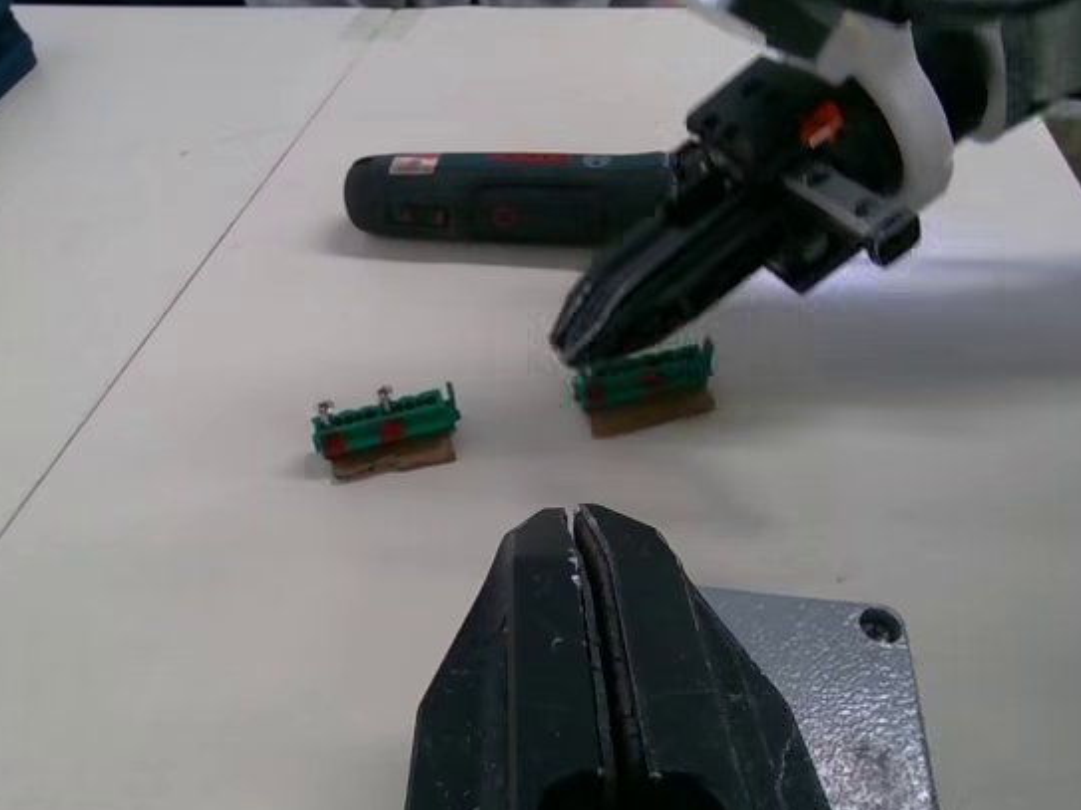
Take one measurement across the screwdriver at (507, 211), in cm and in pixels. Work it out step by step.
Real span ≈ 3.6 cm
Edge pixels: (507, 154), (507, 243)
Span in the image = 243 − 154 = 89 px
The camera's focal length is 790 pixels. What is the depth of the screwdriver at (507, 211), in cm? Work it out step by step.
Depth = focal length × real span / span in the image = 790 × 3.6 / 89 = 32.0 cm
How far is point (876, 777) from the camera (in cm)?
12.9
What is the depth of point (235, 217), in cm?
37.8
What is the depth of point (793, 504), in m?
0.229
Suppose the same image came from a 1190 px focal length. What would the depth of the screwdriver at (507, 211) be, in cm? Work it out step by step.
Depth = focal length × real span / span in the image = 1190 × 3.6 / 89 = 48.1 cm
